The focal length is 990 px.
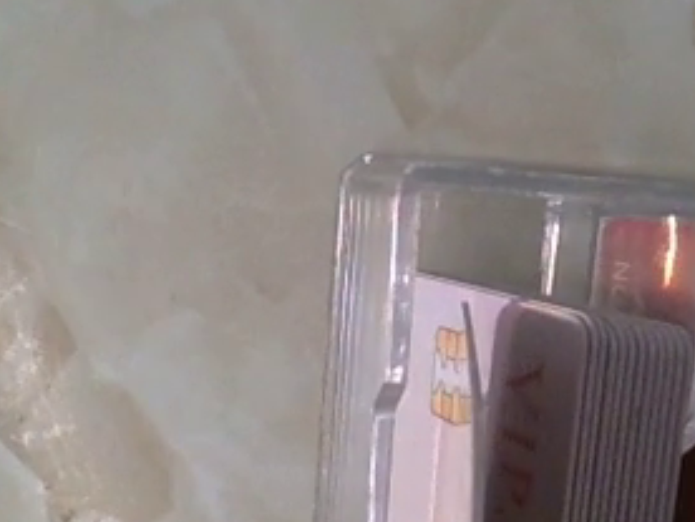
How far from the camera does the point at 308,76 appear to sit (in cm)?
15.5

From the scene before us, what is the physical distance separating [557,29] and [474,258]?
0.04 meters

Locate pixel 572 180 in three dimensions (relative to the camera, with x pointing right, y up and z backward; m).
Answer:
(0.033, 0.012, -0.146)

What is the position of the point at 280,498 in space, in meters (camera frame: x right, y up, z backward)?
(-0.011, -0.038, -0.160)

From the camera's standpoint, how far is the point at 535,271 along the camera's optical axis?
14.7 centimetres

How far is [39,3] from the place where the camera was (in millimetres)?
165

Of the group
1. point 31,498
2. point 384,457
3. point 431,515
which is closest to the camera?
point 431,515

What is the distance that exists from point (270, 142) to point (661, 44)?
6.0cm

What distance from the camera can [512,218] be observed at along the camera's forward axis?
148mm

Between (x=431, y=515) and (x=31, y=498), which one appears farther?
(x=31, y=498)

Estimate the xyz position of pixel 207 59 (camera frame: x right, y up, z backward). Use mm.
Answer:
(-21, 30, -159)

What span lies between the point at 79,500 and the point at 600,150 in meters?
0.10

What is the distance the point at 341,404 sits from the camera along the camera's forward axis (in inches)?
6.10

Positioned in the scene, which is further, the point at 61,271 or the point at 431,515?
the point at 61,271

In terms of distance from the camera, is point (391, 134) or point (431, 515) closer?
point (431, 515)

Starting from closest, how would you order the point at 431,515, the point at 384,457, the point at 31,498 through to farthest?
the point at 431,515, the point at 384,457, the point at 31,498

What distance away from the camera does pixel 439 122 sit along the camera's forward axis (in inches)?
5.94

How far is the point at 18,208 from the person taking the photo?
0.550ft

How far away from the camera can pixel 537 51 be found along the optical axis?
5.79 inches

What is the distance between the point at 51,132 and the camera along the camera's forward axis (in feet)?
0.54

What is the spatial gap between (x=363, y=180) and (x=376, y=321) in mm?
21
